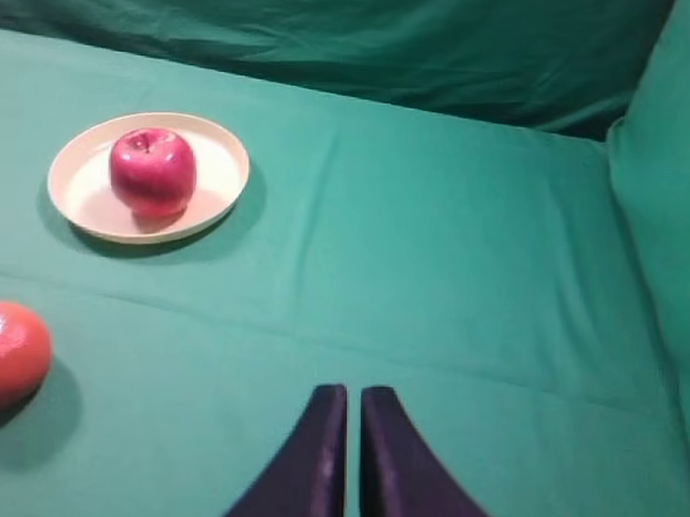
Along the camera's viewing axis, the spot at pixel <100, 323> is 504mm out.
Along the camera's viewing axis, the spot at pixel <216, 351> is 494mm out.
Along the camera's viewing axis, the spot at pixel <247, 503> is 78mm out.
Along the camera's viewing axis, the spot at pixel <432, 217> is 615mm out.
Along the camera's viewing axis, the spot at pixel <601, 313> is 548mm out.
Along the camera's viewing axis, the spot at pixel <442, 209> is 624mm out.
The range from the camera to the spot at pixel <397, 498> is 80mm.
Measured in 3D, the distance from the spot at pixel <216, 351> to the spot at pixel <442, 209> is 268mm.
